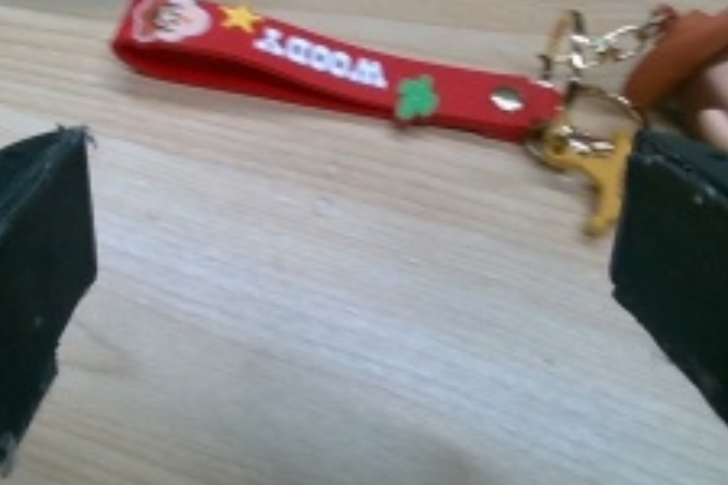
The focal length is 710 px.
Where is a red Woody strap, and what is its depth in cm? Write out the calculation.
Position in the image: (195, 40)
Edge pixels: (120, 26), (555, 113)
Size in pixels = sqrt((555 - 120)^2 + (113 - 26)^2) = 444 px
Real size ≈ 10.6 cm
Depth = focal length * real size / size in pixels = 710 * 10.6 / 444 = 17.0 cm
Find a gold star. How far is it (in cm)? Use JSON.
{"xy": [244, 17], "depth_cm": 17.2}
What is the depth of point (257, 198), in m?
0.16
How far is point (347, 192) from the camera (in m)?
0.16
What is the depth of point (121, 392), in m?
0.13
